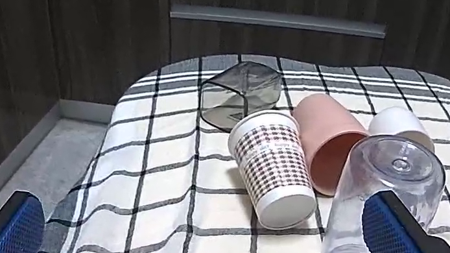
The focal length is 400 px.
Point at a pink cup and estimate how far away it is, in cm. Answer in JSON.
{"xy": [328, 139], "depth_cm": 34.6}
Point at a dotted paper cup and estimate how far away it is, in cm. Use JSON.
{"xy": [273, 168], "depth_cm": 32.7}
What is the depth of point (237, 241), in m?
0.319
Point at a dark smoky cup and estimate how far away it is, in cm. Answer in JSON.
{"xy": [240, 94], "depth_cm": 50.4}
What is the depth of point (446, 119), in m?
0.491
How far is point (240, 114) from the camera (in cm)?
50.2
